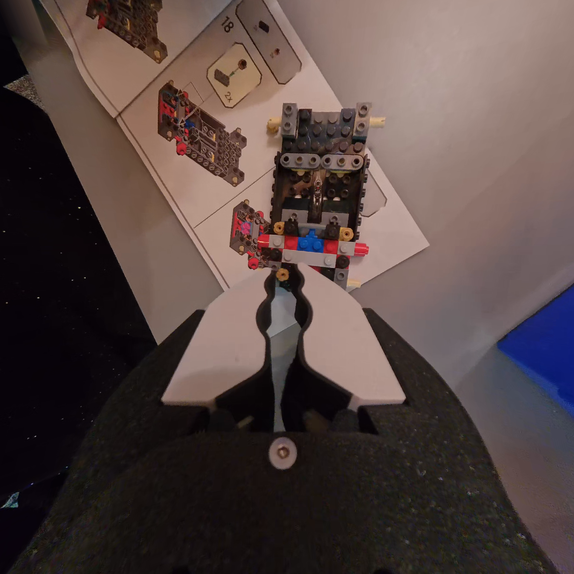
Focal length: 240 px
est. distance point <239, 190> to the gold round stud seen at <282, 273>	0.07 m
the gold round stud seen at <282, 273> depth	0.15 m
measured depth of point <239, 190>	0.16 m
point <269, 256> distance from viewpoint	0.16 m
